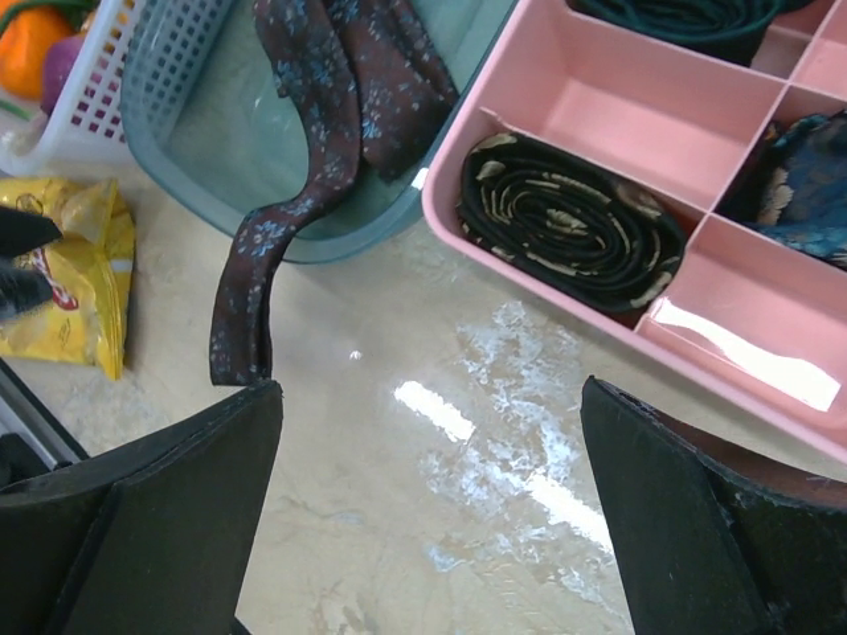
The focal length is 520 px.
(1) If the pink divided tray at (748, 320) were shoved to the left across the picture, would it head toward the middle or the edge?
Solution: the middle
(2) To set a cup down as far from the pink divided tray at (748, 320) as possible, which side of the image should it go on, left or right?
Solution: left
